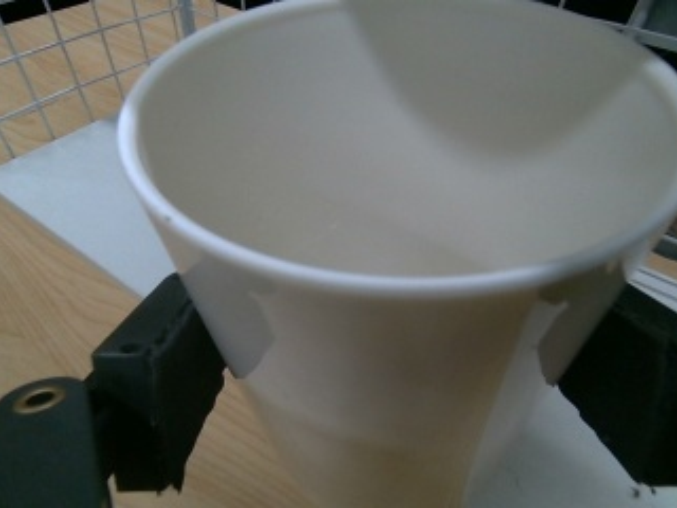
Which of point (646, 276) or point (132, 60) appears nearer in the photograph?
point (646, 276)

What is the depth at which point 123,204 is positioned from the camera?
235 mm

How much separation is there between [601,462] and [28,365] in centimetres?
21.9

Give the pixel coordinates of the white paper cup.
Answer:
(394, 263)

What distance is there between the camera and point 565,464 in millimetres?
151

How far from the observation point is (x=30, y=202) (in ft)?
0.768

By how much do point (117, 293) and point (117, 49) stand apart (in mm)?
276

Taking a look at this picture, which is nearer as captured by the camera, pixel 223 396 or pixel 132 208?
pixel 223 396

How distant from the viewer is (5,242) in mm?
234

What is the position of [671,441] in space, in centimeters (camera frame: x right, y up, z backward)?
(4.8, -2.7, -6.5)

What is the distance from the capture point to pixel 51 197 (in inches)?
9.30

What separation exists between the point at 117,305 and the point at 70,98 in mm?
210

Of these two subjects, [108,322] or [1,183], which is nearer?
[108,322]

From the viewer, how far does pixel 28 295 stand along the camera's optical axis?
0.212 m

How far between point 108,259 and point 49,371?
0.171 feet

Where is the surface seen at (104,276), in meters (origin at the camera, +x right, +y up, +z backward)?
(-0.112, -0.011, -0.222)

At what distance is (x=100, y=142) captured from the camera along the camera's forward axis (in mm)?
272

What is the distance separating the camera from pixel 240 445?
168 millimetres
